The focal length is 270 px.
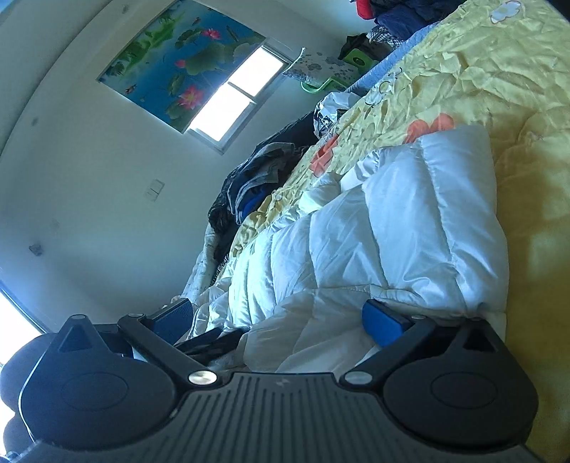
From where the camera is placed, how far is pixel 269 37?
1.981 meters

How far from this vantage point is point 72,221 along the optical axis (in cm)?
187.3

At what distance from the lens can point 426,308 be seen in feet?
0.299

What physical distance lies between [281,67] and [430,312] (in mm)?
2539

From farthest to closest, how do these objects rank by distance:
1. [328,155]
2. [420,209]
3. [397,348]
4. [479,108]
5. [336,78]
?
[336,78] > [328,155] > [479,108] > [420,209] > [397,348]

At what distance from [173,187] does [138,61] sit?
4.312 feet

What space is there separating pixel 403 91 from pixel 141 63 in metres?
2.504

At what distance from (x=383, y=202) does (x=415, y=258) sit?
0.149 feet

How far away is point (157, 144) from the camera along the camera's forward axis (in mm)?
1968

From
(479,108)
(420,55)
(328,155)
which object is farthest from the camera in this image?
(328,155)

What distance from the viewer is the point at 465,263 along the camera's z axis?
8.2 centimetres

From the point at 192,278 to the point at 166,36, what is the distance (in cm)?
226.6

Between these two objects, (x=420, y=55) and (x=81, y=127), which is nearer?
(x=420, y=55)

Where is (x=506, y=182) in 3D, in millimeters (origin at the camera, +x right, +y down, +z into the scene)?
(124, -31, 105)

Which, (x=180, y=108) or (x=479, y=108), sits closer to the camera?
(x=479, y=108)

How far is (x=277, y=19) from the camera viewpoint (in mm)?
1955

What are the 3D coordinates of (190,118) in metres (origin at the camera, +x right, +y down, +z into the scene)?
(-0.773, -1.014, 1.991)

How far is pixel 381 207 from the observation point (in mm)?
141

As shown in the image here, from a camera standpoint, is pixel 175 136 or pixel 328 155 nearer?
pixel 328 155

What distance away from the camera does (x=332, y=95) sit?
675mm

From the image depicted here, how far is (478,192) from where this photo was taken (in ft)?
0.288

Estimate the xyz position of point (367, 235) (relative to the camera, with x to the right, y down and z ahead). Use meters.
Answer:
(0.048, -0.002, 0.144)

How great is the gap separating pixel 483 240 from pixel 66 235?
2.742 meters
